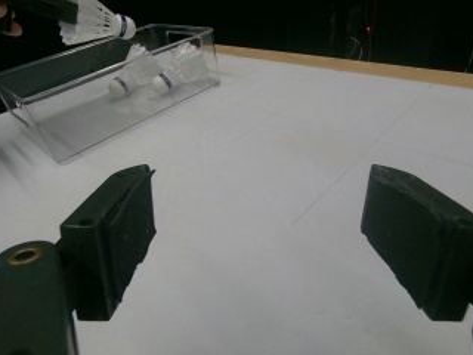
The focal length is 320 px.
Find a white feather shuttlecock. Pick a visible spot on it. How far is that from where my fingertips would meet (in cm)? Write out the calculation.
Where the fingertips would meet: pixel (256, 188), depth ≈ 11.0 cm
White feather shuttlecock: pixel (142, 68), depth ≈ 37.9 cm
Forward = object depth − fingertip depth = 37.9 − 11.0 = 26.9 cm
Right of the fingertips ≈ -11.3 cm
Down from the fingertips ≈ -13.4 cm
Straight-line distance = √(forward² + right² + down²) = √(26.9² + (-11.3)² + (-13.4)²) = 32.1 cm
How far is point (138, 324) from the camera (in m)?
0.19
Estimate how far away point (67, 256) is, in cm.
6.8
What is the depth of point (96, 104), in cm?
35.4
